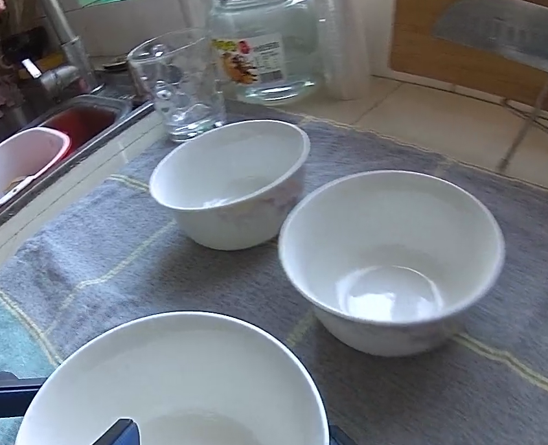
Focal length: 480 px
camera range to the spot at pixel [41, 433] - 5.1 in
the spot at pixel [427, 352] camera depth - 9.2 in
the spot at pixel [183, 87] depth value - 16.7 in
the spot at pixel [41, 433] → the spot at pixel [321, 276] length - 6.6 in
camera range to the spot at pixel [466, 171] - 13.5 in
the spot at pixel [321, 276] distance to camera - 10.1 in
